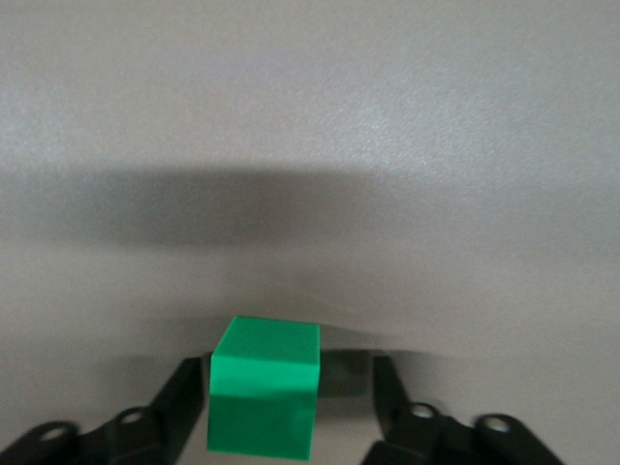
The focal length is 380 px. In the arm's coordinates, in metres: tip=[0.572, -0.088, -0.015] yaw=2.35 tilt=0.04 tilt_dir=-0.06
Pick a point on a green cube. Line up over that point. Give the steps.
Green cube: at (263, 395)
Going straight down, the gripper lands at: (287, 370)
Gap right in the image ≈ -0.005 m
Gap up in the image ≈ 0.013 m, after correcting for the viewing angle (in raw pixels, the point is below the landing spot)
Image right, in the arm's axes = (cos(yaw), sin(yaw)) = (cos(2.35), sin(2.35)) = (-0.703, 0.711)
Image up, in the arm's axes = (-sin(yaw), cos(yaw)) = (-0.711, -0.703)
Move = gap right × image right + gap up × image up = -0.005 × (-0.703, 0.711) + 0.013 × (-0.711, -0.703) = (-0.006, -0.013) m
Target = tip + move = (0.572, -0.088) + (-0.006, -0.013) = (0.566, -0.101) m
Distance to move = √((-0.006)² + (-0.013)²) = 0.014 m
Lined up before the move (within 0.02 m)? 0.014 < 0.02, so yes
